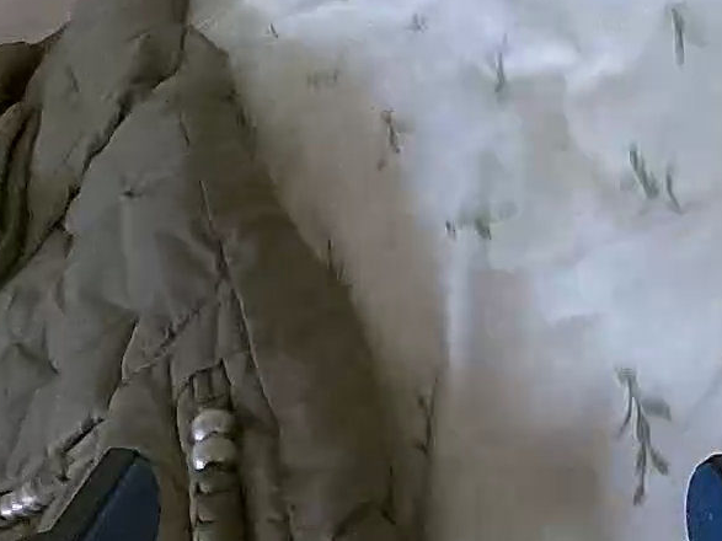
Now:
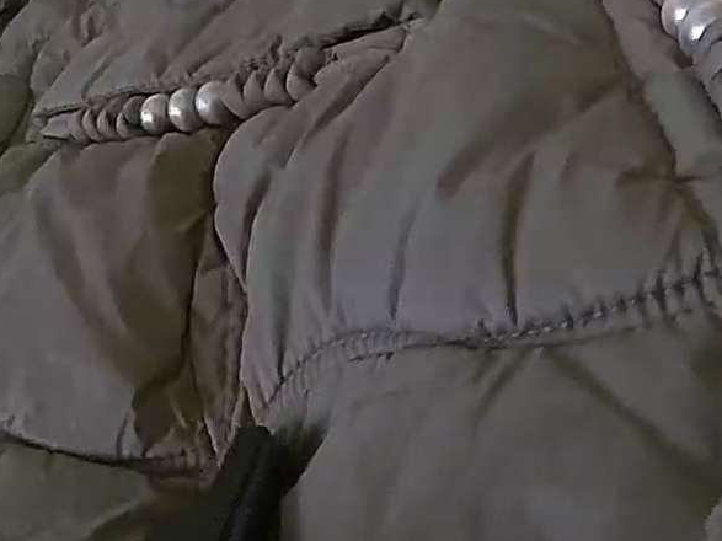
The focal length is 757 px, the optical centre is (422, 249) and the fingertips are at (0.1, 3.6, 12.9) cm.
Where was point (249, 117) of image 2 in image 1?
[51, 504]
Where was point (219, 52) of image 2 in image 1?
[29, 452]
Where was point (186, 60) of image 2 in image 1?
[17, 456]
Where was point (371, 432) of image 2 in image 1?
out of view
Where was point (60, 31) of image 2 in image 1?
out of view
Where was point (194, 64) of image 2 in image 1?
[21, 461]
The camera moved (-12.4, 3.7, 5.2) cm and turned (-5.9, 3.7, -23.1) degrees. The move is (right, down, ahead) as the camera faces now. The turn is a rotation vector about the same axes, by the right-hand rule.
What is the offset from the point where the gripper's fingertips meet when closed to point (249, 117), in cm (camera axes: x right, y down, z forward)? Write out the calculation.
In image 1: (51, 504)
Lens distortion: too large to triangulate
Estimated depth ≈ 17.6 cm
Right of the camera ≈ -4.2 cm
Down from the camera ≈ -3.2 cm
From the fingertips = (right, down, depth) - fingertips = (-4.2, -3.2, 17.6) - (0.1, 3.6, 12.9) = (-4.3, -6.8, 4.7) cm
Between the fingers? no
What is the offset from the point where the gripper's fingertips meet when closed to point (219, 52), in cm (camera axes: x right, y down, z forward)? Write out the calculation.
In image 1: (29, 452)
Lens distortion: too large to triangulate
Estimated depth ≈ 19.1 cm
Right of the camera ≈ -5.4 cm
Down from the camera ≈ -5.2 cm
From the fingertips = (right, down, depth) - fingertips = (-5.4, -5.2, 19.1) - (0.1, 3.6, 12.9) = (-5.5, -8.8, 6.2) cm
Between the fingers? no
